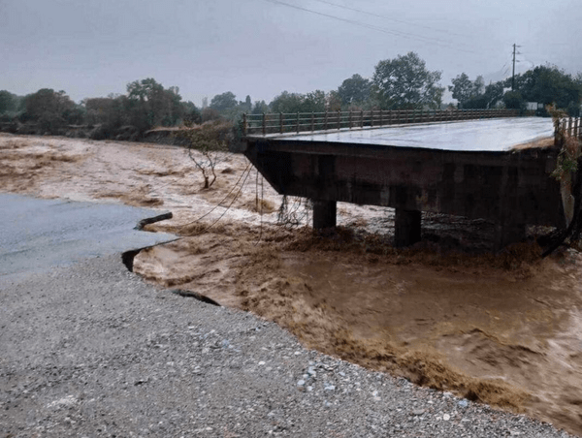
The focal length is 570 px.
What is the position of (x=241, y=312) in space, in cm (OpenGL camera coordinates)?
(-96, -179, -1088)

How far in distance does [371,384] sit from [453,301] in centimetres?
617

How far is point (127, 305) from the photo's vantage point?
11070 mm

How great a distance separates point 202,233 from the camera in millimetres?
20750

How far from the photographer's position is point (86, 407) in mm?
7531

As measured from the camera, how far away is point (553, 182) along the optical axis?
1420 centimetres

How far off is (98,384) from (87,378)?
10.9 inches

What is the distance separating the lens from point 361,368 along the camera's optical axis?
28.5 ft

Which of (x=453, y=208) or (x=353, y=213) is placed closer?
(x=453, y=208)

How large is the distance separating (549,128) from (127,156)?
33.6 metres

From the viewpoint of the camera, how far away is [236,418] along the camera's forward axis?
7.27 meters

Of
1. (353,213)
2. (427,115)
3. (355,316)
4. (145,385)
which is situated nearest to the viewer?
(145,385)

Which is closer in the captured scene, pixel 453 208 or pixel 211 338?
pixel 211 338

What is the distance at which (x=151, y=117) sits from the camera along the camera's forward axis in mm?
70500

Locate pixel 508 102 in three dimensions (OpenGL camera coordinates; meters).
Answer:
(25.07, 13.46, -65.38)

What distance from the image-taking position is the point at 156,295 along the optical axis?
38.2 ft

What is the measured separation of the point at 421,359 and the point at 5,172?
107ft

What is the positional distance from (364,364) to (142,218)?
10.8 meters

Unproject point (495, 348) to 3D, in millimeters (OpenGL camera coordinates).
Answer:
(4006, -2541, -11141)

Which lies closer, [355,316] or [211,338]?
[211,338]

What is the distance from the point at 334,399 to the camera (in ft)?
25.1

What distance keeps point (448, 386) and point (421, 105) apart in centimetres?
6461

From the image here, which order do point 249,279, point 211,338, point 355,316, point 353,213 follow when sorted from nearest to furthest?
point 211,338
point 355,316
point 249,279
point 353,213
